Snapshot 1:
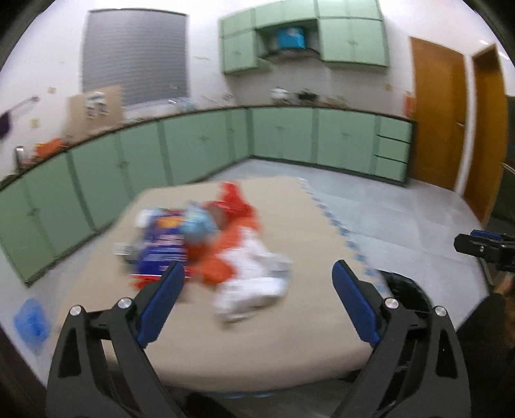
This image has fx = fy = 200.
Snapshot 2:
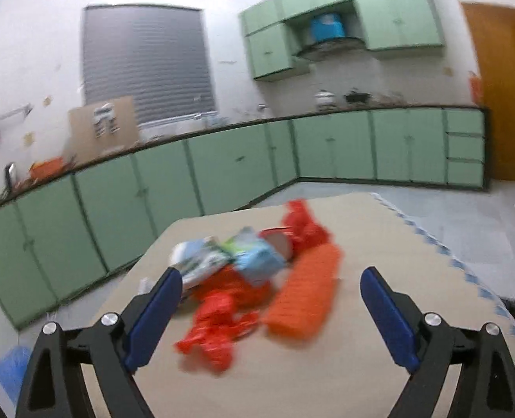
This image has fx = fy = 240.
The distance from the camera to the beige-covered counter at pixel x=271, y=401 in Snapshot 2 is 6 inches.
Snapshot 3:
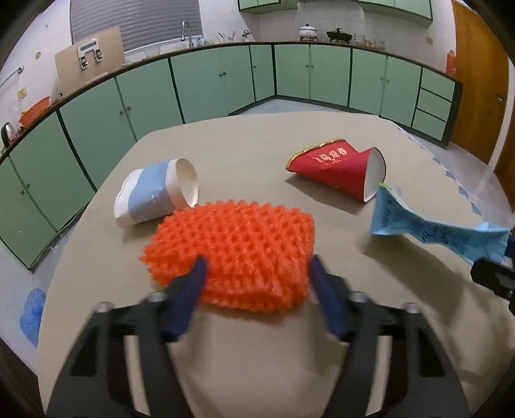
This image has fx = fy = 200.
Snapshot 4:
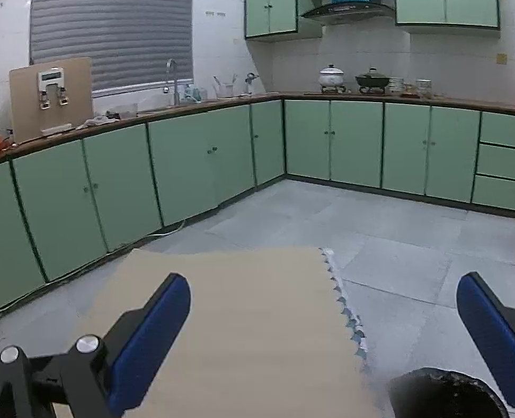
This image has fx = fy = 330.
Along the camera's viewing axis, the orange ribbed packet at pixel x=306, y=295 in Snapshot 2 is 9 inches out.
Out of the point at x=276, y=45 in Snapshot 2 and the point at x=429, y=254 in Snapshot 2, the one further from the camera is the point at x=276, y=45 in Snapshot 2.
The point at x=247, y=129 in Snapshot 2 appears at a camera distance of 85 inches.
